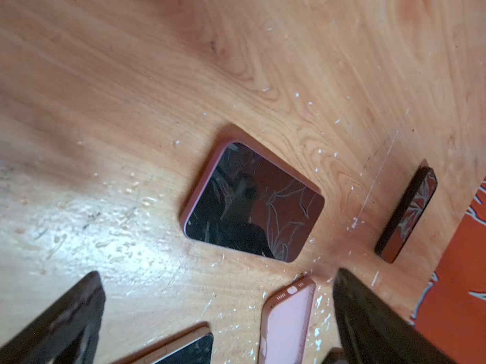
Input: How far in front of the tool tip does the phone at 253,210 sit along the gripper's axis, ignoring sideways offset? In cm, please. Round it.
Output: About 8 centimeters
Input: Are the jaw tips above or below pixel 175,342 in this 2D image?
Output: Above
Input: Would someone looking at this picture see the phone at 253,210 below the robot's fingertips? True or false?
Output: False
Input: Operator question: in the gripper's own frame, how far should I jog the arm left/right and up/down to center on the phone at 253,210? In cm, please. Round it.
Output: 3 centimeters right and 3 centimeters down
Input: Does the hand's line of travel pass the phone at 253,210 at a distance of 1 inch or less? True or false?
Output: False
